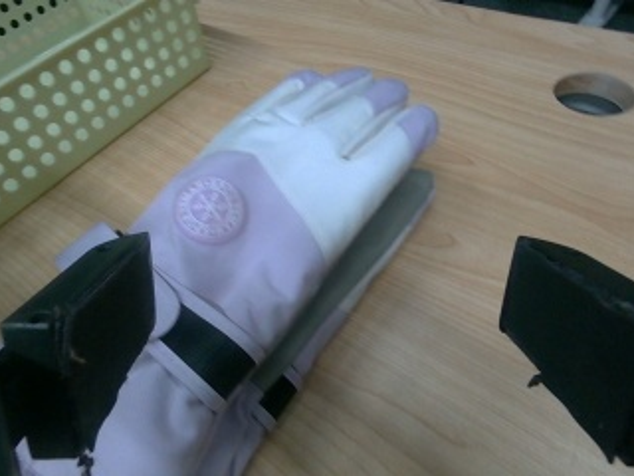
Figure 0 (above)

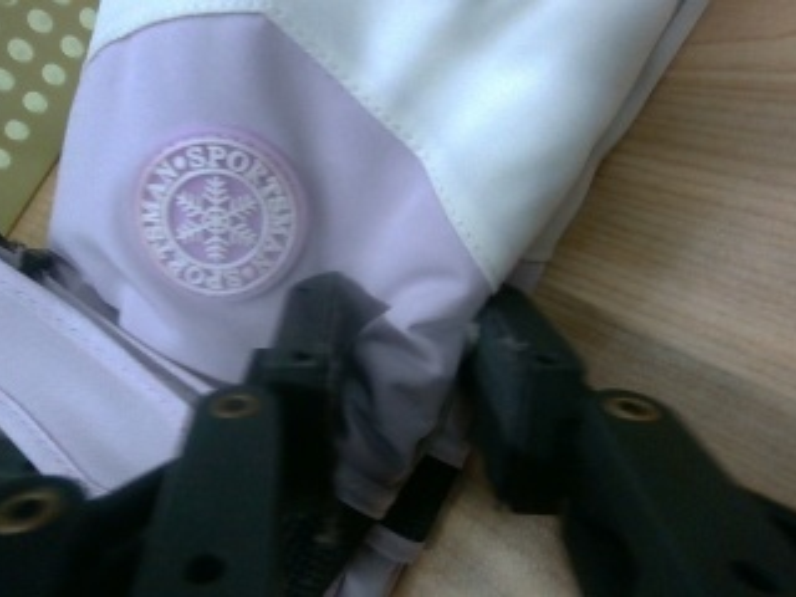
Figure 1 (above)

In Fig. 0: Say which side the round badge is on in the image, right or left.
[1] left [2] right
1
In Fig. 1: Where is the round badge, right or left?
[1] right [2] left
2
